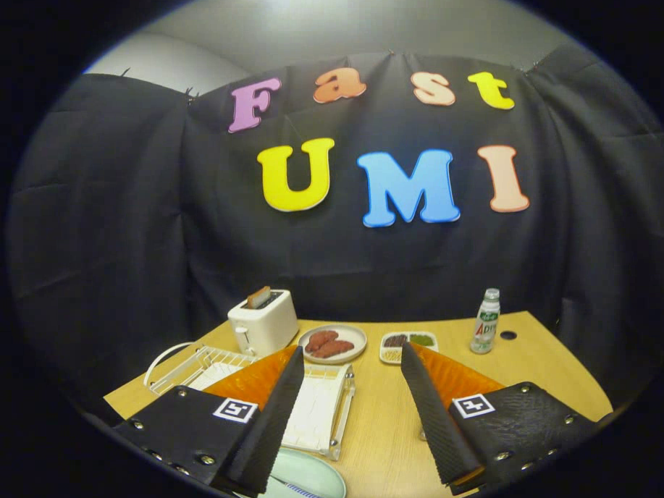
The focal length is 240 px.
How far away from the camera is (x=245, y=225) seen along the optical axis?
0.90m

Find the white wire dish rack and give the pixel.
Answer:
(318, 408)

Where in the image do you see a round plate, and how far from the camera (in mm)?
[333,342], 607 mm

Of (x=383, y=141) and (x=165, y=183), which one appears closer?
(x=383, y=141)

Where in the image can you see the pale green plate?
(308, 477)

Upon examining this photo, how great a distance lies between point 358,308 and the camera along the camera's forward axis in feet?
2.74

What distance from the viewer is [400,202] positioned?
765mm

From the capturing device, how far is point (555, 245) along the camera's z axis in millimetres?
579

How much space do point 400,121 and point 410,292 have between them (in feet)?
2.35

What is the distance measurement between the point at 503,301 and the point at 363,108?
0.99 m

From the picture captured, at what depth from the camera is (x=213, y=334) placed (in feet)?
2.36

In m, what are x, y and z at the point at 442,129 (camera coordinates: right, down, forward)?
(0.389, -0.504, 0.693)

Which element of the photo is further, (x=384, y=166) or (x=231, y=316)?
(x=384, y=166)

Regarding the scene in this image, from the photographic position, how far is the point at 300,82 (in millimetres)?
798

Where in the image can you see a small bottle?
(485, 321)

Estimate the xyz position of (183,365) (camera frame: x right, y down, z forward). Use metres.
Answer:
(-0.355, 0.302, 0.407)

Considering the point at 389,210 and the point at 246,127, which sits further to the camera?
the point at 246,127

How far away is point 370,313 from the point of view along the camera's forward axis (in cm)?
82.7

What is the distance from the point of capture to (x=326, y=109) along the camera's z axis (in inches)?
30.98

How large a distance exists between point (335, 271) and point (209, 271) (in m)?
0.58

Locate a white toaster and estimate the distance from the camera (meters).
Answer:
(263, 321), 0.538 meters

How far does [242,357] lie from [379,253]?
57.0 centimetres

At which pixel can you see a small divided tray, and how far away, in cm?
(396, 342), 57.2 cm
